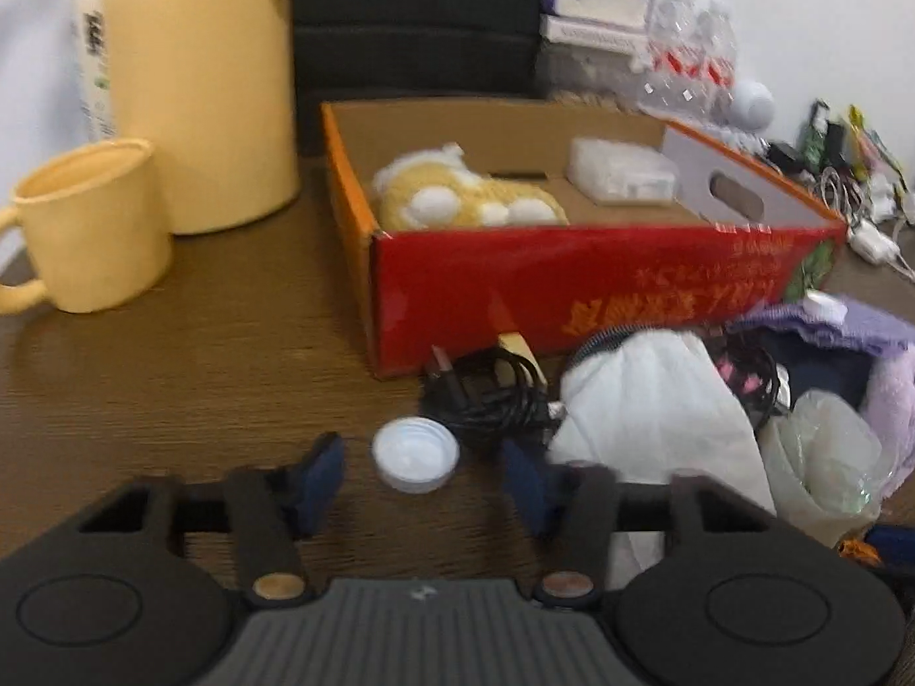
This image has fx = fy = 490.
Operator: Which side of the yellow plush toy is the inner side, facing the yellow mug, in the image, left or right?
Robot: Left
Operator: If the white bottle cap near (415, 455) were pushed sideways until it fit snugly against the yellow mug, which way would it travel in the photo, left or right?
Robot: Left
Operator: If you packed items into a bag while scanning the picture left to right, would the tall yellow flask go in after the white bottle cap near (415, 455)?
Robot: No
Operator: From the camera's viewpoint, would 'go left of the yellow plush toy' be a good hint for finding the tall yellow flask?
Robot: Yes
Operator: First claim: the yellow plush toy is nearer the camera than the white bottle cap near (415, 455). Second claim: the white bottle cap near (415, 455) is nearer the camera than the yellow plush toy. Which is false, the second claim or the first claim?
Robot: The first claim
